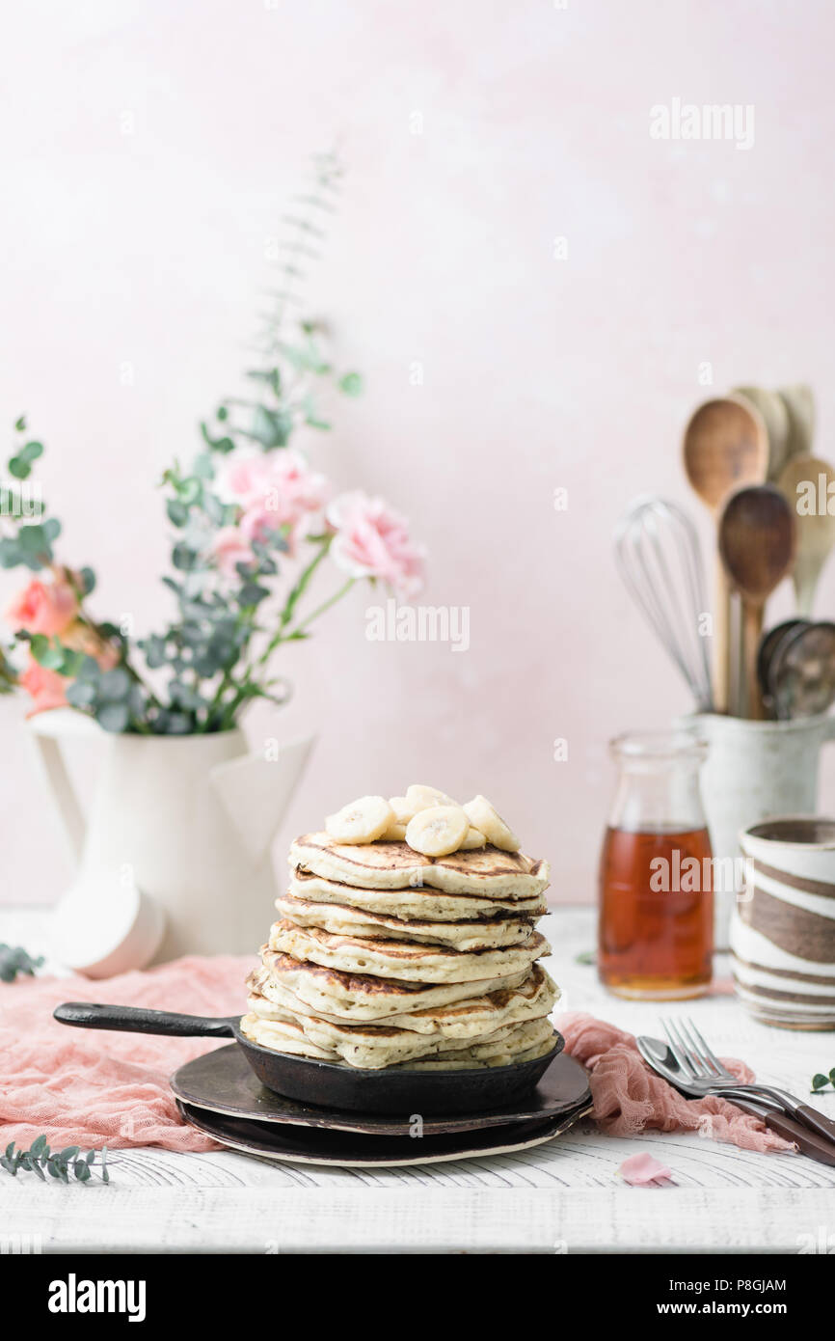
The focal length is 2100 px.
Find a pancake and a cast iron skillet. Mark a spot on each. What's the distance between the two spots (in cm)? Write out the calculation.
Pancake: pixel (389, 1042), depth: about 91.4 cm
Cast iron skillet: pixel (327, 1075), depth: about 92.2 cm
Gap across the image: about 3.1 cm
Depth gap = 92.2 - 91.4 = 0.8 cm
Distance = sqrt(gap across the image^2 + depth gap^2) = sqrt(3.1^2 + 0.8^2) = 3.2 cm
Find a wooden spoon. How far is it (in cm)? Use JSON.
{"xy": [713, 478], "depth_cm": 132.0}
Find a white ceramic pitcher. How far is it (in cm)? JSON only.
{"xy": [168, 844], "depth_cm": 125.6}
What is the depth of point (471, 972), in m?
0.926
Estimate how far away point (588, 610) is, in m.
1.467
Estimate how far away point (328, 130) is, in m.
1.440
